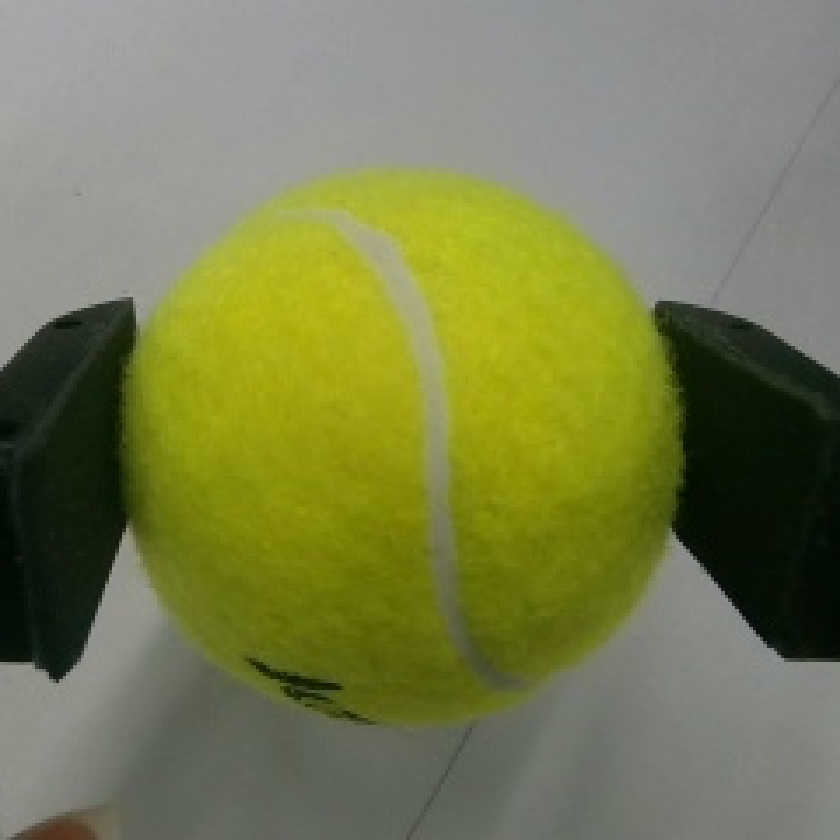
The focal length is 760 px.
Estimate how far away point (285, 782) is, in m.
0.13
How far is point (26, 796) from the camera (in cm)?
12.7
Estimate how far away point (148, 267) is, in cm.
17.1
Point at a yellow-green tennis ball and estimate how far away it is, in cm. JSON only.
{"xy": [400, 460], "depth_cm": 7.6}
